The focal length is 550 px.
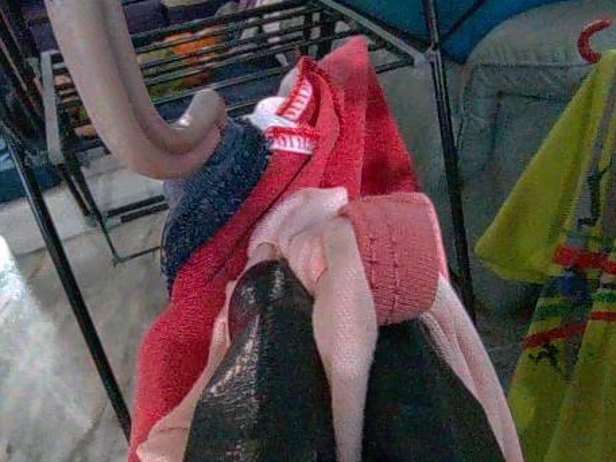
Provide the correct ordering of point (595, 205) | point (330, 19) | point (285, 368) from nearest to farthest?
point (285, 368)
point (595, 205)
point (330, 19)

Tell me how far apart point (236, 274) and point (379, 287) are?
54mm

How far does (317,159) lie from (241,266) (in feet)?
0.102

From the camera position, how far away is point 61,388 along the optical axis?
0.860 m

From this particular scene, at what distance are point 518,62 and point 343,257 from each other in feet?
2.208

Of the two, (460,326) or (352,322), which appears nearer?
(352,322)

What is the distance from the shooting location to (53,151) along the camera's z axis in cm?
58.6

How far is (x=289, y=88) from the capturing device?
14.4 centimetres

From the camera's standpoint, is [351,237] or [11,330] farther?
[11,330]

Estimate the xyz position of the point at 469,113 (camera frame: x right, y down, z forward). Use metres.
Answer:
(0.216, -0.156, 0.749)

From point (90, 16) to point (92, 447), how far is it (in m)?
0.851

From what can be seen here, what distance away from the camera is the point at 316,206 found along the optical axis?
105 millimetres

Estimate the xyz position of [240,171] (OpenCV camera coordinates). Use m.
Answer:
(-0.013, -0.012, 0.109)

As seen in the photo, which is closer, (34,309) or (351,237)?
(351,237)

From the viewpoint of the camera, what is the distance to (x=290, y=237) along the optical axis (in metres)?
0.098

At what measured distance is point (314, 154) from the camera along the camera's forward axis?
0.125 meters

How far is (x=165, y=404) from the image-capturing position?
0.371 ft

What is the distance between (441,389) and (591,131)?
263 mm

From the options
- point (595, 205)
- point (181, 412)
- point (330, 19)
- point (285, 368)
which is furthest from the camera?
point (330, 19)

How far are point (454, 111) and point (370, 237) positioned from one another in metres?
0.741

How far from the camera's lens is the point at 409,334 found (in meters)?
0.067

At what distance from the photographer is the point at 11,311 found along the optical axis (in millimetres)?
994

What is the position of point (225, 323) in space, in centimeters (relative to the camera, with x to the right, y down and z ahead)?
(-1.6, 1.8, 10.4)
